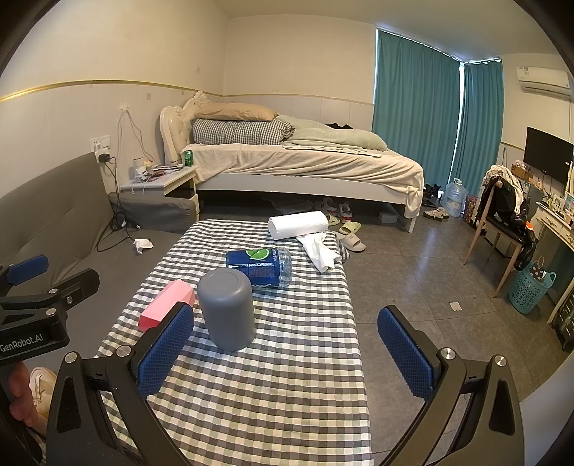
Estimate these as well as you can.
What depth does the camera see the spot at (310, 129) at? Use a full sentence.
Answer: From where the picture was taken, the spot at (310, 129) is about 2.0 metres away.
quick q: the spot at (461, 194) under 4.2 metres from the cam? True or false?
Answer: true
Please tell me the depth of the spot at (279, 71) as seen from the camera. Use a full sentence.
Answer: The spot at (279, 71) appears at a camera distance of 2.4 metres.
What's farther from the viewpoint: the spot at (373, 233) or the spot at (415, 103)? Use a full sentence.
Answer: Ranking the spot at (373, 233) and the spot at (415, 103) by depth, the farther comes out as the spot at (415, 103).
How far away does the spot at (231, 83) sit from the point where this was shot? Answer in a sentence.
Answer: The distance from the camera to the spot at (231, 83) comes out to 2.5 metres.
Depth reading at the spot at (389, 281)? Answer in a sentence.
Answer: The distance from the camera to the spot at (389, 281) comes out to 1.2 metres.
